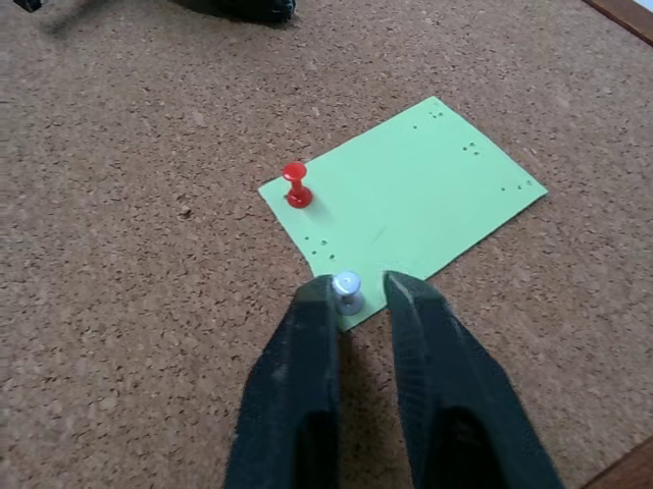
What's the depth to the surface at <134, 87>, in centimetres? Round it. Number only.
15
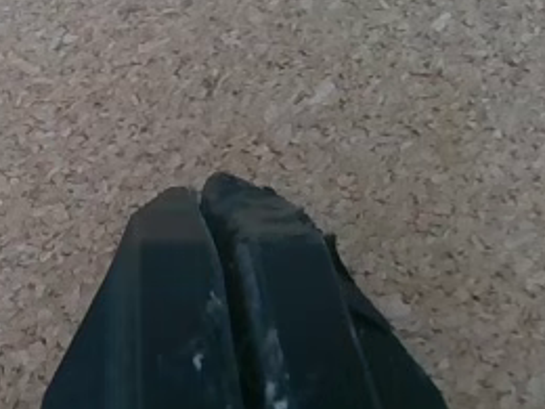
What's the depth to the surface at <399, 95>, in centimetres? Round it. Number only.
12
